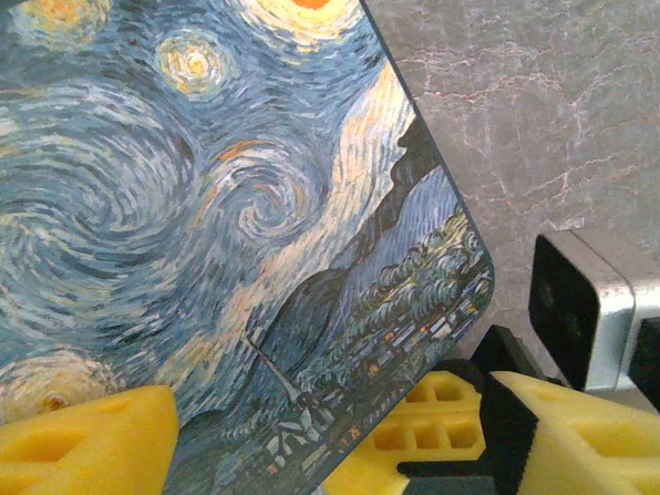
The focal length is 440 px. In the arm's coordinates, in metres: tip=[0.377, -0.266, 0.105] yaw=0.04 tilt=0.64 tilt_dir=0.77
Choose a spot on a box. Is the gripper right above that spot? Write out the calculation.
Box: pixel (194, 189)
Going straight down, the gripper lands at: (296, 373)
Gap right in the picture: about -0.023 m
Gap up in the picture: about 0.045 m
Picture right, in the arm's axes = (cos(yaw), sin(yaw)) = (cos(0.04), sin(0.04)) = (0.999, 0.040)
Picture up, in the arm's axes = (-sin(yaw), cos(yaw)) = (-0.040, 0.999)
Move = gap right * picture right + gap up * picture up = -0.023 * (0.999, 0.040) + 0.045 * (-0.040, 0.999) = (-0.025, 0.044) m
New position = tip + move = (0.377, -0.266) + (-0.025, 0.044) = (0.352, -0.222) m
Distance to move = sqrt((-0.025)^2 + 0.044^2) = 0.051 m
Lined up (within 0.02 m)? 0.051 >= 0.02, so no
